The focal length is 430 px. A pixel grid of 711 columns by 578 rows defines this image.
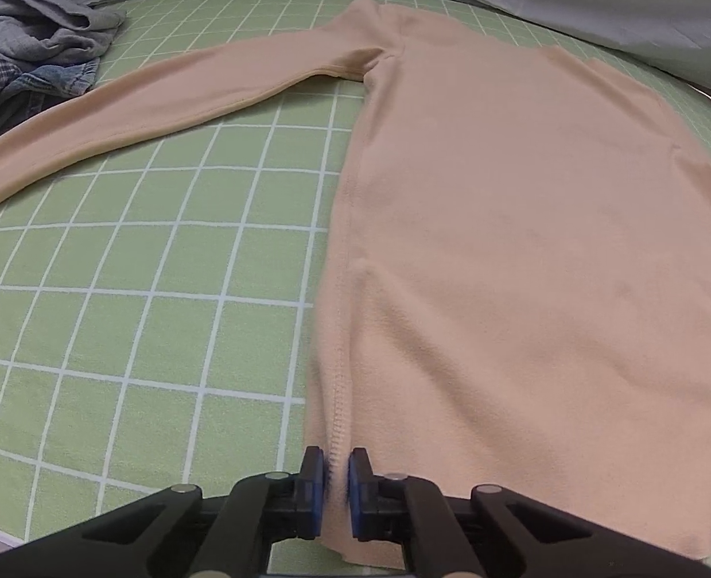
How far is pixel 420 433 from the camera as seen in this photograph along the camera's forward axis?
0.160 metres

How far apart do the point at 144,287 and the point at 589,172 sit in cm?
30.7

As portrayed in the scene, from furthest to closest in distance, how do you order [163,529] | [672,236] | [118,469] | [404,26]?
1. [404,26]
2. [672,236]
3. [118,469]
4. [163,529]

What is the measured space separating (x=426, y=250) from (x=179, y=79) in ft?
0.866

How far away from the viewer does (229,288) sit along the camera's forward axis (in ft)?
0.660

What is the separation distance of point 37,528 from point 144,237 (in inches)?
6.33

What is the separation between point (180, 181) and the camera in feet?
0.793

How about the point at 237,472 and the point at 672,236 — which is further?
the point at 672,236

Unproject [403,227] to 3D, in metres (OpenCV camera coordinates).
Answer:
(0.025, -0.033, 0.225)

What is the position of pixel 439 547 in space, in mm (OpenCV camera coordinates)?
(16, 45, 64)

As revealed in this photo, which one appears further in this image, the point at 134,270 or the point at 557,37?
the point at 557,37

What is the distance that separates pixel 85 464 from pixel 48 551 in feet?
0.392

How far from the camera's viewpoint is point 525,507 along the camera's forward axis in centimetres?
8.0

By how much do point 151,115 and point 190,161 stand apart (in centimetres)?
7.8

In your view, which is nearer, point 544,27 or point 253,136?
point 253,136

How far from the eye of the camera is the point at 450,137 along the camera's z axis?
10.91 inches

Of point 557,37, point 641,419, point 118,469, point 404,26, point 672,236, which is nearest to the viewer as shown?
point 118,469

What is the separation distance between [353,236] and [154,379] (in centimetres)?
11.8

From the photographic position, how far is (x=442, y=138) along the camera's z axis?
0.275m

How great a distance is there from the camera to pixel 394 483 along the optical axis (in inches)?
3.89

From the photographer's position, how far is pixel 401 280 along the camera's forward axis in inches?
8.05

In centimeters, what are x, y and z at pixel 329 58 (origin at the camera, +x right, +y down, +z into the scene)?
(-2.0, -20.5, 33.8)

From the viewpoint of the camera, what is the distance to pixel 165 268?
20.6 centimetres
